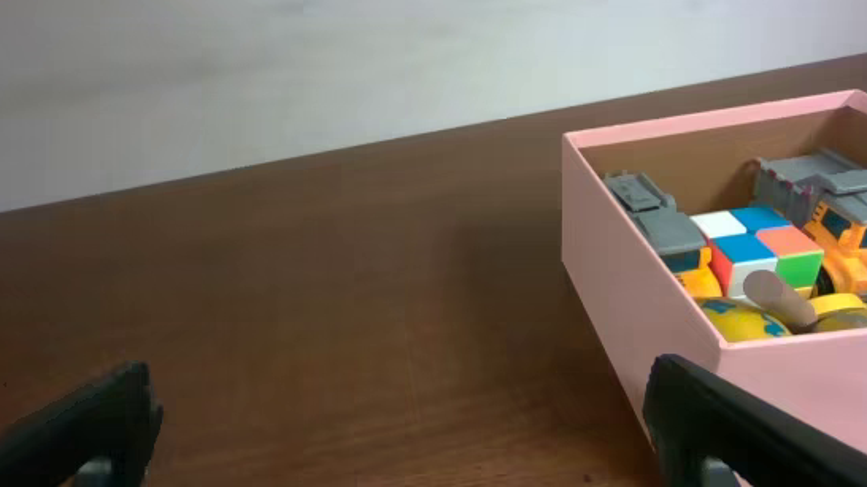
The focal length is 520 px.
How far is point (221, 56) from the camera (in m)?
0.566
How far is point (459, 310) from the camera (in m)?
0.358
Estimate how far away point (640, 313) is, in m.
0.239
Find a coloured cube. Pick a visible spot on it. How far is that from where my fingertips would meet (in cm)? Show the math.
Where the fingertips would meet: at (401, 384), depth ≈ 9.5 cm
Coloured cube: at (742, 256), depth ≈ 28.4 cm
Forward = object depth - fingertip depth = 28.4 - 9.5 = 18.9 cm
Right of the fingertips ≈ 18.8 cm
Down from the fingertips ≈ -0.4 cm
Distance = sqrt(forward^2 + right^2 + down^2) = sqrt(18.9^2 + 18.8^2 + (-0.4)^2) = 26.7 cm
